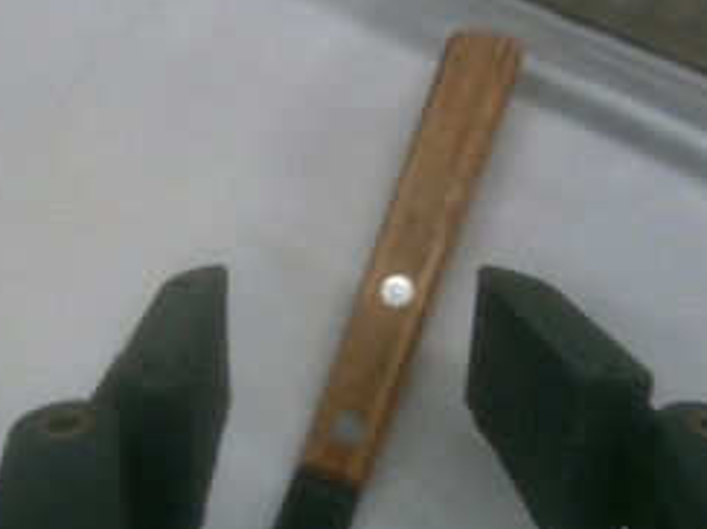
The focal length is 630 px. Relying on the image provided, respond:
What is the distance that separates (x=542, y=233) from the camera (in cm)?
14.0

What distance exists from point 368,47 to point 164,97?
52 millimetres

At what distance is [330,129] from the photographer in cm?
14.9

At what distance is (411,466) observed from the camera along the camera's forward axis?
0.404 ft

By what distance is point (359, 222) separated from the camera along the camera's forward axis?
0.141m

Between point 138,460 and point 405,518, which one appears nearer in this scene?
point 138,460

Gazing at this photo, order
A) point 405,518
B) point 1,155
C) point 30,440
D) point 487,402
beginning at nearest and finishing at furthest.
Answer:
1. point 30,440
2. point 487,402
3. point 405,518
4. point 1,155

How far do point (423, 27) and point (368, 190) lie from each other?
47 millimetres

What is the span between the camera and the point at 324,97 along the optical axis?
0.499 ft

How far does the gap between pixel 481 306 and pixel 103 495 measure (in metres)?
0.061

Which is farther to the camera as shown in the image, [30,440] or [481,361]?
[481,361]

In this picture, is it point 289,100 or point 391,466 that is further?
point 289,100

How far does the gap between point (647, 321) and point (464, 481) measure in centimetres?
4.9

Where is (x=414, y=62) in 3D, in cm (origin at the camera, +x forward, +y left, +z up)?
(15.5, -1.4, 4.9)

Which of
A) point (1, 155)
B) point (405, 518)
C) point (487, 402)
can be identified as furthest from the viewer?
point (1, 155)

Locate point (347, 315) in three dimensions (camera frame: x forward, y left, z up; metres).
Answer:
(0.133, 0.002, -0.011)

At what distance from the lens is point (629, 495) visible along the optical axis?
72 mm

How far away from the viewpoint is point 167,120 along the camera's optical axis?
0.150 metres

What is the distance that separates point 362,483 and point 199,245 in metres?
0.062

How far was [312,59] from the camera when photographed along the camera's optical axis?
156 mm

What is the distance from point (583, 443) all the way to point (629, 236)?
3.10 inches

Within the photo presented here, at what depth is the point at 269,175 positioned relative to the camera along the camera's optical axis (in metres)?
0.145

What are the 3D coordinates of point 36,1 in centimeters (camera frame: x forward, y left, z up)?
(16.4, 8.6, 7.2)
